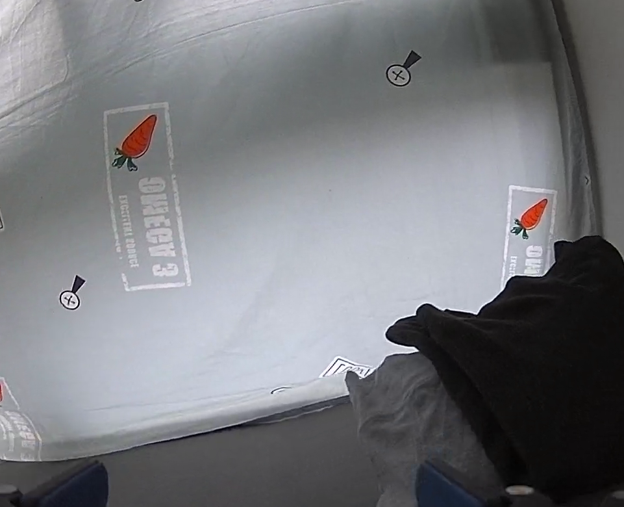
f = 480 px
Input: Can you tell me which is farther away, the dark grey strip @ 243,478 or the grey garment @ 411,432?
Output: the dark grey strip
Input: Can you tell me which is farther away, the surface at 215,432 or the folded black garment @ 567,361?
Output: the surface at 215,432
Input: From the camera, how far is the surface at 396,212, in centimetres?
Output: approx. 58.1 centimetres
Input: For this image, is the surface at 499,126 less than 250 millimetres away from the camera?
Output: no
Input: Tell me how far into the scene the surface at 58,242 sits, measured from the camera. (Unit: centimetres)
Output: approx. 53.9 centimetres
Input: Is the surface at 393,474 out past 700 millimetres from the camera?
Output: no
